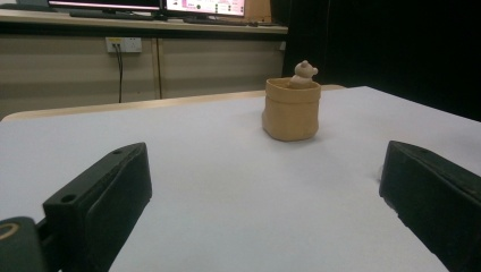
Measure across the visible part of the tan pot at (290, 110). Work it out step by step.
Actual span ≈ 7.4 cm
Opposite edges: (266, 108), (318, 112)
Span in the image = √((318 - 266)² + (112 - 108)²) = 52 px
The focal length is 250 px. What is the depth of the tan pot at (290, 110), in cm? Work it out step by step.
Depth = focal length · actual span / span in the image = 250 · 7.4 / 52 = 35.6 cm
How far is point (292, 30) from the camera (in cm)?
144.6
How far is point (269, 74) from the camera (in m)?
1.81
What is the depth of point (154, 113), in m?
0.41
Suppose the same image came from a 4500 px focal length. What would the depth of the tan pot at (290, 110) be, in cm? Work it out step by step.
Depth = focal length · actual span / span in the image = 4500 · 7.4 / 52 = 640.4 cm
